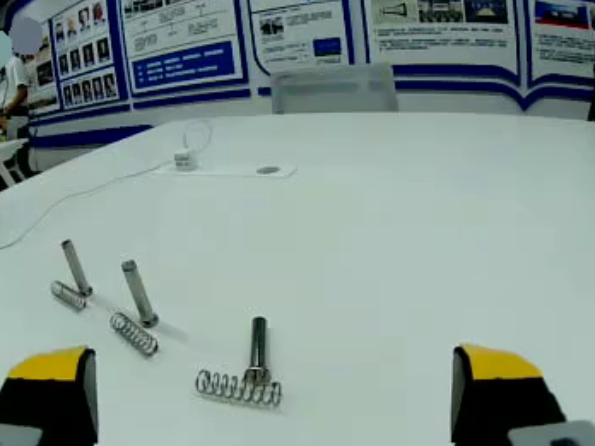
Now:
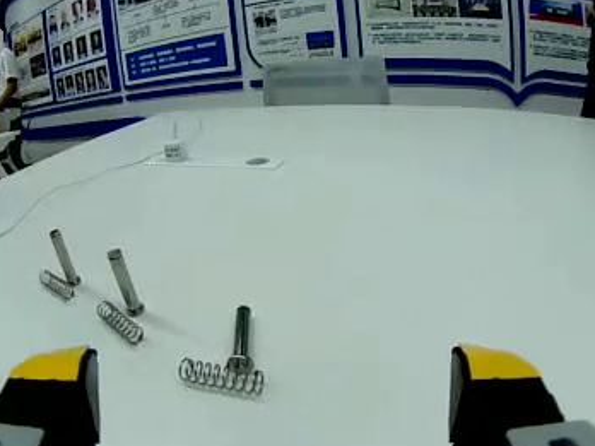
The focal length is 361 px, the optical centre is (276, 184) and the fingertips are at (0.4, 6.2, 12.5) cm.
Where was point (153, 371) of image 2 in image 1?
[168, 382]
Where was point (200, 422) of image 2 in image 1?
[218, 434]
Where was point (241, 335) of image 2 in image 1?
[258, 346]
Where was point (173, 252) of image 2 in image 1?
[186, 261]
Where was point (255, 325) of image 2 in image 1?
[272, 336]
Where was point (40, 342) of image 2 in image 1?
[41, 344]
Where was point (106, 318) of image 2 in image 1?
[120, 329]
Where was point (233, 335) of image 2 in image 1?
[250, 346]
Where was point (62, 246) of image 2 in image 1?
[74, 257]
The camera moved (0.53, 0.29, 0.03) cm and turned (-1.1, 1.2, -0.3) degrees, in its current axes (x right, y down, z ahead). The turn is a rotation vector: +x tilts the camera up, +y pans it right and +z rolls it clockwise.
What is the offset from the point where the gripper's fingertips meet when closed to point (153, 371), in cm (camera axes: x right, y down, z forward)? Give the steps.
In image 1: (168, 382)
Lens distortion: too large to triangulate
Depth by eye ≈ 20.9 cm
Right of the camera ≈ -8.3 cm
Down from the camera ≈ 12.6 cm
From the fingertips = (right, down, depth) - fingertips = (-8.3, 12.6, 20.9) - (0.4, 6.2, 12.5) = (-8.7, 6.4, 8.4) cm
Between the fingers? no
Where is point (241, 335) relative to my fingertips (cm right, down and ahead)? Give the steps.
In image 1: (258, 346)
Lens distortion: too large to triangulate
Depth by eye ≈ 22.4 cm
Right of the camera ≈ -2.3 cm
Down from the camera ≈ 10.0 cm
From the fingertips = (right, down, depth) - fingertips = (-2.3, 10.0, 22.4) - (0.4, 6.2, 12.5) = (-2.7, 3.8, 9.9) cm
Between the fingers? no
